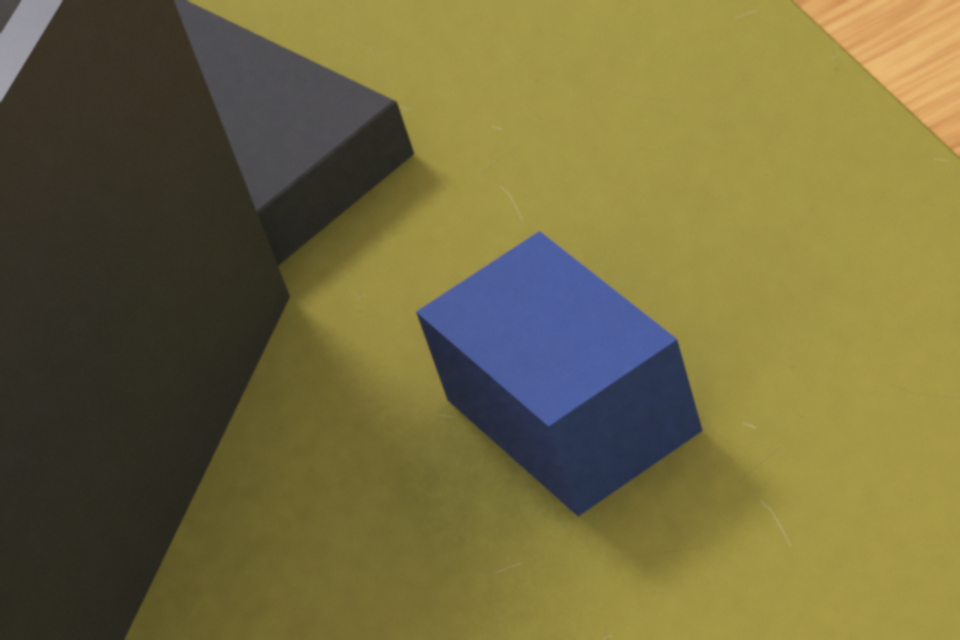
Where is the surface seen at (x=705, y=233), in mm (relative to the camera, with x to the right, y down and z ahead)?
(74, -28, 987)

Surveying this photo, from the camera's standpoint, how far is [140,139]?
91.5cm

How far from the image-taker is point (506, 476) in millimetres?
928

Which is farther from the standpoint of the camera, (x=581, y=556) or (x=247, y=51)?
(x=247, y=51)

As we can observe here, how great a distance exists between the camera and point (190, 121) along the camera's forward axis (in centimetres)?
94.4

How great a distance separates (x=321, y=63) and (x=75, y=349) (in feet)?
0.829

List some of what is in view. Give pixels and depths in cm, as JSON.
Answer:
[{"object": "block", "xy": [561, 372], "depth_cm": 89.7}]

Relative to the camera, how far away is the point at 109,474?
0.905 m

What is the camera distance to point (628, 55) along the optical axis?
1065 mm

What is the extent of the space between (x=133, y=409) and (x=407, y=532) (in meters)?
0.091

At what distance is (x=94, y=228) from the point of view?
0.891m

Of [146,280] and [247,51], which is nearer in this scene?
[146,280]

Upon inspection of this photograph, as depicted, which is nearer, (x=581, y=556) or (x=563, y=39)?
(x=581, y=556)

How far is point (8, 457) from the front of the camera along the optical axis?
0.851m

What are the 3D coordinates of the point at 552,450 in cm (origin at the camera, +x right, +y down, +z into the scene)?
(2.1, 3.9, 89.2)

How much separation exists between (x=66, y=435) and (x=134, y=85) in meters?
0.110

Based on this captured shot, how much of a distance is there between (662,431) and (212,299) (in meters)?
0.155

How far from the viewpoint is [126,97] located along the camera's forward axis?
0.906 m
